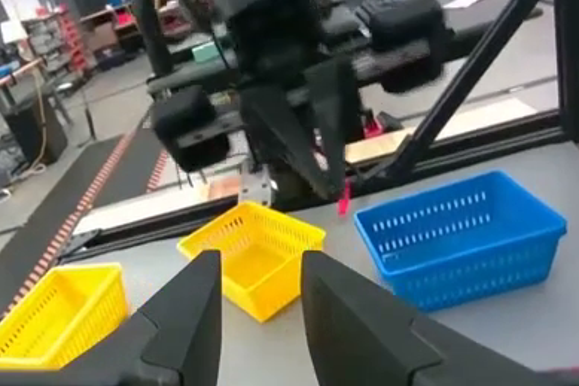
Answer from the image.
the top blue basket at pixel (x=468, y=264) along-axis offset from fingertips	25.7 cm
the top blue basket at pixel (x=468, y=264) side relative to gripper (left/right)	right
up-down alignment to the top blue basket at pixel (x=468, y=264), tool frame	down 14.1 cm
